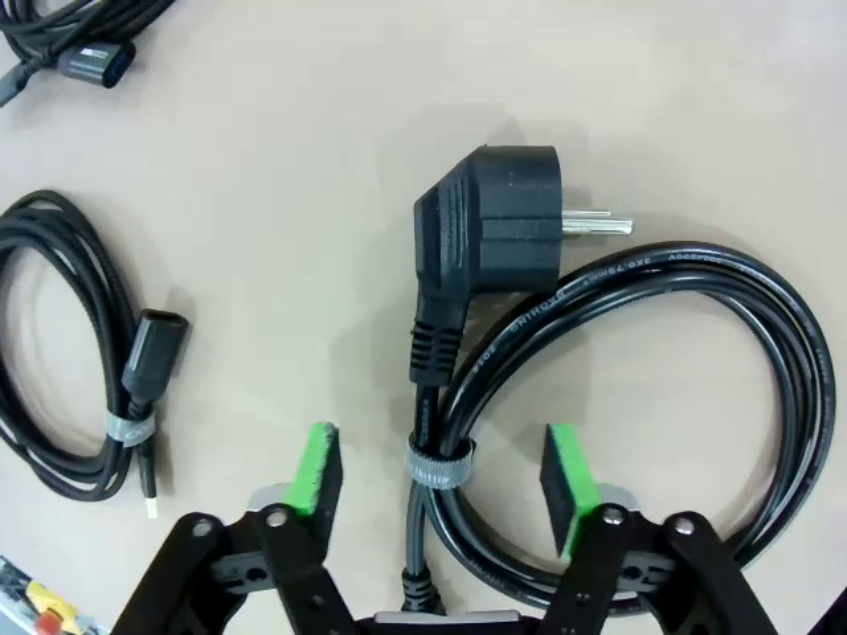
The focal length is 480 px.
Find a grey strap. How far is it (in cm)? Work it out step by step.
Position in the image: (437, 463)
Endpoints: (408, 469), (471, 463)
Size in the image = √((471 - 408)² + (469 - 463)²) = 63 px
Real size ≈ 1.9 cm
Distance = focal length × real size / size in the image = 480 × 1.9 / 63 = 14.5 cm
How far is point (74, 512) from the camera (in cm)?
20.6
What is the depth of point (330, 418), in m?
0.16
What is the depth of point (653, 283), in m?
0.12
